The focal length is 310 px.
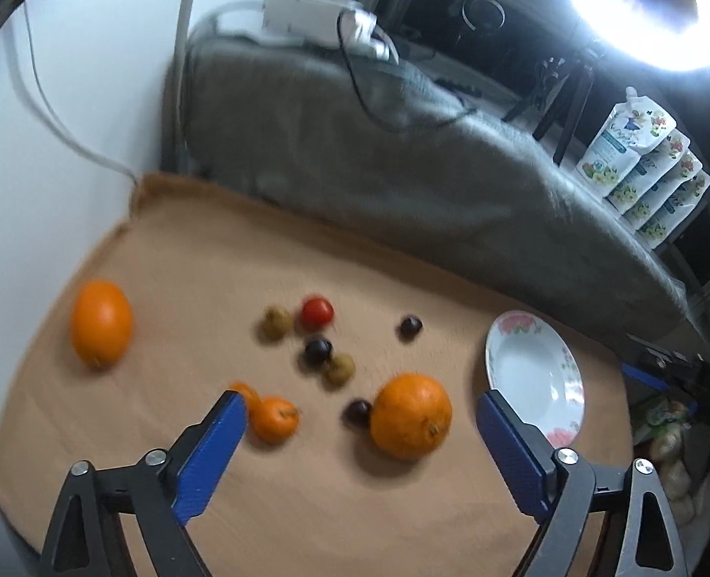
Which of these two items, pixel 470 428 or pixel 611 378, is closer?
pixel 470 428

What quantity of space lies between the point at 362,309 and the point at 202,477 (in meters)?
0.236

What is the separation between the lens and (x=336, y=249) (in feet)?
1.066

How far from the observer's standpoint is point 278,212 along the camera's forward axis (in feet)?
1.039

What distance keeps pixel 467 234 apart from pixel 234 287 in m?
0.231

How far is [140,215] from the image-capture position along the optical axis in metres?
0.267

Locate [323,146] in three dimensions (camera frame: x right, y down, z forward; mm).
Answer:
(-30, -135, 263)

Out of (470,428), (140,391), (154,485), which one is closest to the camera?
(154,485)

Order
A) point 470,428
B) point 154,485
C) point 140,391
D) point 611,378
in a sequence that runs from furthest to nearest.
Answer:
1. point 611,378
2. point 470,428
3. point 140,391
4. point 154,485

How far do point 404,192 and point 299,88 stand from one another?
0.471 feet

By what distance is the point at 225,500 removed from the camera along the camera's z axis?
6.33 inches

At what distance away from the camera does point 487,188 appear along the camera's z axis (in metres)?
0.253

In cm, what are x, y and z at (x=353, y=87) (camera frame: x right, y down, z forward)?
(-0.3, -17.9, 22.7)

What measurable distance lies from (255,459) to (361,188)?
250 millimetres

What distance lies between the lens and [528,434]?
0.072 meters

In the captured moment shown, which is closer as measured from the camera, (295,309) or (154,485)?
(154,485)

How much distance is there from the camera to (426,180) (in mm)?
262

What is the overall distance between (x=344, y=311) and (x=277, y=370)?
87 millimetres

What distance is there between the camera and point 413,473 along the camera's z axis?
21.4 centimetres

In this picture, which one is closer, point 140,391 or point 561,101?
point 140,391

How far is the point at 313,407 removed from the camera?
22.5 cm

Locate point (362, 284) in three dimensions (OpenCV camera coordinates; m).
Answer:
(0.008, -0.004, 0.310)

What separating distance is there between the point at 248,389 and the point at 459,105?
295mm
